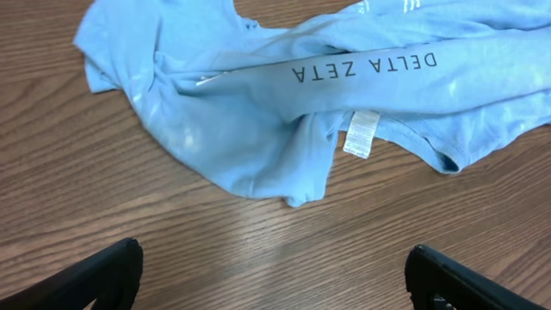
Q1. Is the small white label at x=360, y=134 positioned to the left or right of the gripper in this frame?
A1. right

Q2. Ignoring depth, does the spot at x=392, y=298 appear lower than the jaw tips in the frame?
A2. yes

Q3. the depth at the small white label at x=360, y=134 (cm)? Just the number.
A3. 27.2

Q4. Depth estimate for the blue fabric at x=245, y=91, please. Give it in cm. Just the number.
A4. 23.8

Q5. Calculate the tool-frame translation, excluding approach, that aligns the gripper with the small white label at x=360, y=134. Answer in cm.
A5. right 8.2; down 2.9

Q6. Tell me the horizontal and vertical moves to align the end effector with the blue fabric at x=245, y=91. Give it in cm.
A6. left 2.6; up 1.7

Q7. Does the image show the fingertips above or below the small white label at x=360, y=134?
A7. below

